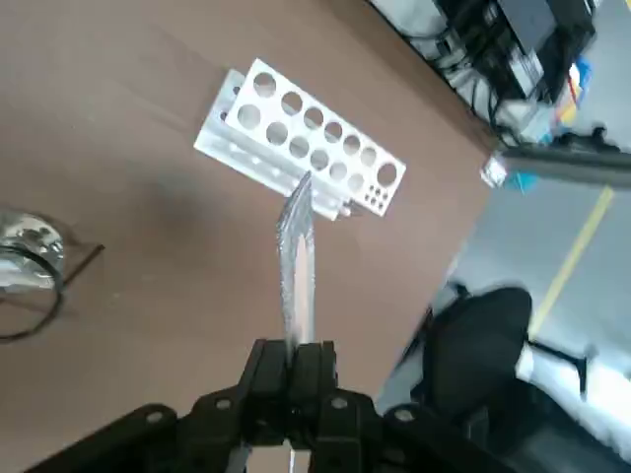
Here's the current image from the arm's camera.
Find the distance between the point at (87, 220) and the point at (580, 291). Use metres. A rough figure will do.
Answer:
2.99 metres.
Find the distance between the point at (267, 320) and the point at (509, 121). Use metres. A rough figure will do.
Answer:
0.54 metres.
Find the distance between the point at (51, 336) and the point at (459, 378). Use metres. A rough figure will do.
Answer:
1.38 metres.
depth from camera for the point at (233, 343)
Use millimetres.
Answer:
541 millimetres.
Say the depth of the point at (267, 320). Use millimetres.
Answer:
557 millimetres.
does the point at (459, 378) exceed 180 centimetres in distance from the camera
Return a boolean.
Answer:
False
